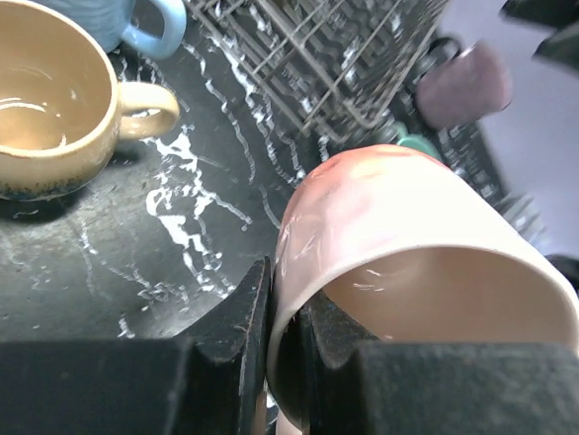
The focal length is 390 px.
(1) What is the direct line distance between the surface at column 54, row 55 and the surface at column 286, row 298? [millimetres]
Solution: About 215 mm.
(2) Is the surface at column 409, row 303 nearer to the camera than the surface at column 318, row 140, or the other way round?
Solution: That would be the surface at column 409, row 303.
(3) what's the gap in depth from the surface at column 406, row 296 to the surface at column 14, row 52
[millimetres]
Solution: By about 47 mm.
(4) Give me the depth of the surface at column 286, row 298. [millimetres]
Solution: Maybe 105 mm.
(5) Is the surface at column 50, row 177 at less than 100 mm from the camera?
Solution: nope
(6) what depth is the surface at column 54, row 55 at
[millimetres]
Solution: I'd estimate 224 mm.
(7) Distance from the surface at column 318, row 140 to the surface at column 409, row 303? [millimetres]
Solution: 271 mm or so.
